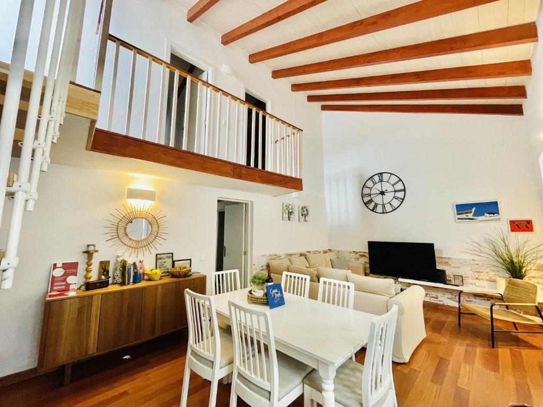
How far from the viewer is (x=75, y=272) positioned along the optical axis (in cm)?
281

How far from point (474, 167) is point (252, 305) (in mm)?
5012

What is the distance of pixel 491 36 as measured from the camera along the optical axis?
2783mm

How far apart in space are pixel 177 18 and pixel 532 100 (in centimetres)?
566

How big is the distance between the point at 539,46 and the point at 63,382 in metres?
6.20

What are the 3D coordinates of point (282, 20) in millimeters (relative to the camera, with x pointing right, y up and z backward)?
(194, 3116, -4004)

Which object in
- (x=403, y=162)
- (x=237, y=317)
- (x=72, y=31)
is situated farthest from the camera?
(x=403, y=162)

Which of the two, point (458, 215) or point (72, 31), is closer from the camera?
point (72, 31)

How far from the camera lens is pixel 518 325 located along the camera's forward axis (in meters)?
3.85

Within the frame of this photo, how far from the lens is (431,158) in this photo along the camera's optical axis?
5.14 m

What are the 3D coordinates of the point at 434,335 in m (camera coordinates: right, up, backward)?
(2.42, -1.97, -3.50)

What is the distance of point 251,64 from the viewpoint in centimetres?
548

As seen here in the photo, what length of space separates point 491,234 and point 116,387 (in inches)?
241

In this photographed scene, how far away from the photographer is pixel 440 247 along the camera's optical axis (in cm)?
489

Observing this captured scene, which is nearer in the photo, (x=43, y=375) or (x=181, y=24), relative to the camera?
(x=43, y=375)

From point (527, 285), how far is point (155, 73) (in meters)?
6.42

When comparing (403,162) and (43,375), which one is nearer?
(43,375)

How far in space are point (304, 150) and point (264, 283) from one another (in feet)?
15.3

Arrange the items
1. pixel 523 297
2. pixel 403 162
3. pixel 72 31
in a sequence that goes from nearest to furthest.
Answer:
pixel 72 31 → pixel 523 297 → pixel 403 162

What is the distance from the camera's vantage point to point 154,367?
2.74 meters

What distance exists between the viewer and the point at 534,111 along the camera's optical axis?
3113 millimetres

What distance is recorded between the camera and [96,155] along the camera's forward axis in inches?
101

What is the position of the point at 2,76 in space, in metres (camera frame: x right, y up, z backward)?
(-1.36, 0.64, -1.19)
